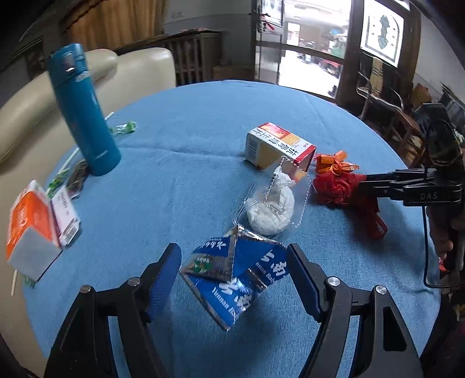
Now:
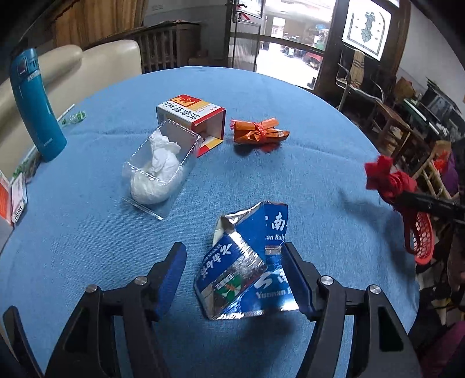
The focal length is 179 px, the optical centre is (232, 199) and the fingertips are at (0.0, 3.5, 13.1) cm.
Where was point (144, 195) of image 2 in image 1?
[271, 229]
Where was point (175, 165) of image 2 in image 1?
[293, 201]
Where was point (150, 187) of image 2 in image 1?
[277, 222]
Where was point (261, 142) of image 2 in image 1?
[339, 175]
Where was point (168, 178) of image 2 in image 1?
[290, 213]
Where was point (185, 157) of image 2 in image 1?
[306, 196]
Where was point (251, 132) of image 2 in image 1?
[332, 166]
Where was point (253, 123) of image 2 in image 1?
[331, 157]
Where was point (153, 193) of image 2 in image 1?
[280, 227]
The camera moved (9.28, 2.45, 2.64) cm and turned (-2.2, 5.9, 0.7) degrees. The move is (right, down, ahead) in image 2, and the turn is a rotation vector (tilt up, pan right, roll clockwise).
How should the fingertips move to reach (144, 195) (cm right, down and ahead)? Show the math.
In image 1: (271, 229)
Lens distortion: too large to triangulate
Depth by eye ≈ 13.7 cm
Right of the camera ≈ -7.3 cm
Down from the camera ≈ -0.3 cm
Offset = (right, down, depth) − fingertips = (-7.3, -0.3, 13.7) − (0.0, 3.5, 13.1) = (-7.3, -3.8, 0.6) cm
Would closing now pinch that exact spot? no
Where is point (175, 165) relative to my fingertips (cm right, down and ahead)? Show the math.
In image 1: (293, 201)
Lens distortion: small
With the camera's turn undone = (293, 201) rotated by (2.2, -5.9, -0.7) degrees = (273, 194)
Shift in x = 273 − 175 = 98 px
Pixels from centre = 273 − 232 = 41 px
Depth = (focal length × move right − pixels from centre × move ahead) / shift = (179 × 9.28 − 41 × 2.64) / 98 = (1661.12 − 108.24) / 98 = 1552.88 / 98 = 15.8 cm
Right of the camera ≈ -5.2 cm
Down from the camera ≈ -3.2 cm
Offset = (right, down, depth) − fingertips = (-5.2, -3.2, 15.8) − (0.0, 3.5, 13.1) = (-5.2, -6.7, 2.7) cm
Would closing now pinch that exact spot? no
